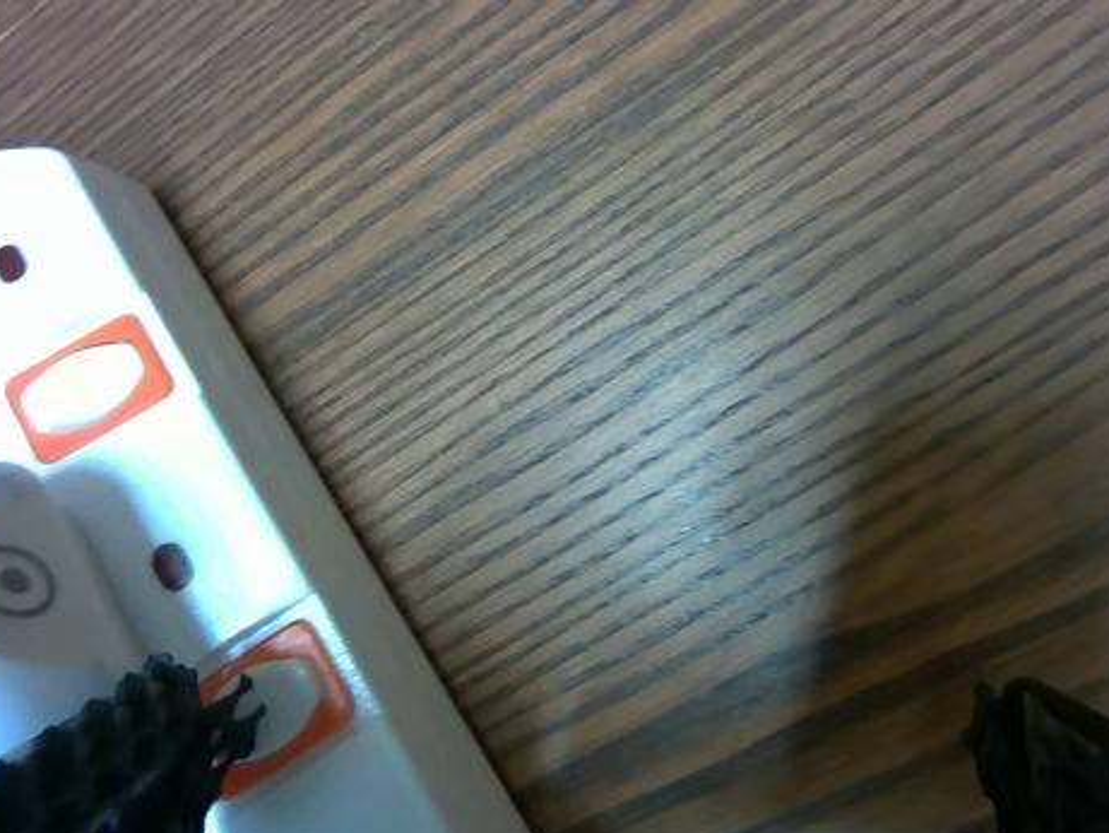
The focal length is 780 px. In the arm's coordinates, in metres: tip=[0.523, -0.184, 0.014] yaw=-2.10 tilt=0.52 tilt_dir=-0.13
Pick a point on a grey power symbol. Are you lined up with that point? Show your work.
Grey power symbol: at (27, 574)
Spot straight below the gripper: (646, 671)
Gap right in the picture ≈ -0.064 m
Gap up in the picture ≈ 0.017 m
Picture right, in the arm's axes = (cos(yaw), sin(yaw)) = (cos(-2.10), sin(-2.10)) = (-0.505, -0.863)
Picture up, in the arm's axes = (-sin(yaw), cos(yaw)) = (0.863, -0.505)
Move = gap right × picture right + gap up × picture up = -0.064 × (-0.505, -0.863) + 0.017 × (0.863, -0.505) = (0.047, 0.047) m
Goal = tip + move = (0.523, -0.184) + (0.047, 0.047) = (0.570, -0.137) m
Length of the move = √(0.047² + 0.047²) = 0.066 m
Lined up (within 0.02 m)? 0.066 ≥ 0.02, so no
